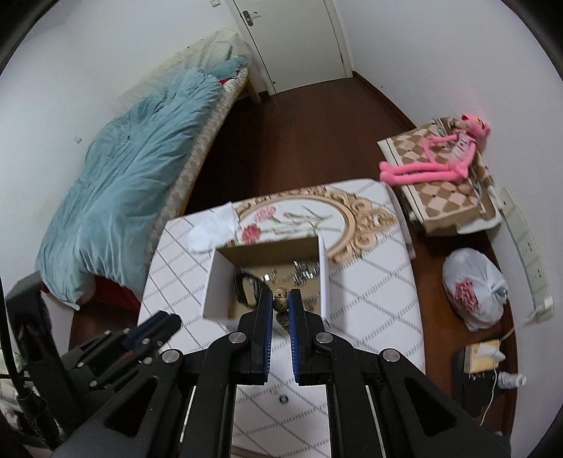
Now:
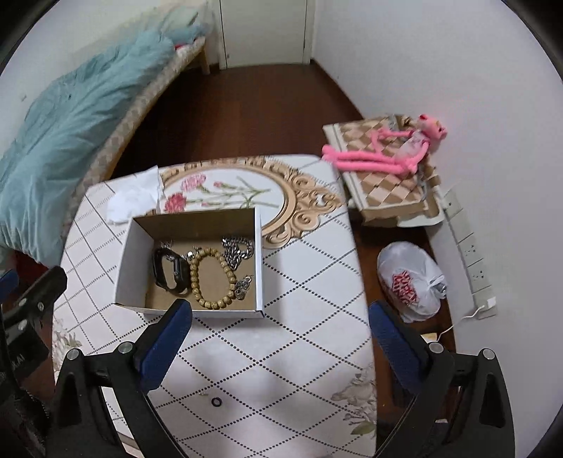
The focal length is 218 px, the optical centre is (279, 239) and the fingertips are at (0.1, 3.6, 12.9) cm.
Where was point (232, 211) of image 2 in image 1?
[300, 240]
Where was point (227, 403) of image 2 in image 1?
[292, 400]
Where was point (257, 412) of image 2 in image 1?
[317, 408]
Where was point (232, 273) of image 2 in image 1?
[303, 290]
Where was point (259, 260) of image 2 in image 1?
[323, 279]
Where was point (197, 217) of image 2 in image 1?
[271, 245]
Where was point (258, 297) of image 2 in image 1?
[322, 309]
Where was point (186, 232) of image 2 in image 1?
[262, 258]
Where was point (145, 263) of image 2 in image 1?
[228, 285]
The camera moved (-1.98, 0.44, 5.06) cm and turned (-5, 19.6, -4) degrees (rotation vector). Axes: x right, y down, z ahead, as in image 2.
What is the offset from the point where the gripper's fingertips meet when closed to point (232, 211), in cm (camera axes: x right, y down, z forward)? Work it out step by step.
Same point in image 1: (300, 240)
Lens distortion: small
Corrected for the turn = (300, 240) rotated by (5, -19.6, 4) degrees = (225, 219)
Parallax in y = 219 − 211 = 8 px, too small to triangulate
Estimated depth ≈ 25.6 cm
Right of the camera ≈ -5.7 cm
Down from the camera ≈ -3.3 cm
From the fingertips = (right, down, depth) − fingertips = (-5.7, -3.3, 25.6) − (0.1, 3.6, 12.9) = (-5.8, -6.9, 12.7) cm
Between the fingers? no
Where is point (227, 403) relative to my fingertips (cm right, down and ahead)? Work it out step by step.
Same point in image 1: (292, 400)
Lens distortion: too large to triangulate
Estimated depth ≈ 21.0 cm
Right of the camera ≈ -6.6 cm
Down from the camera ≈ 20.5 cm
From the fingertips = (right, down, depth) − fingertips = (-6.6, 20.5, 21.0) − (0.1, 3.6, 12.9) = (-6.7, 16.9, 8.1) cm
Between the fingers? no
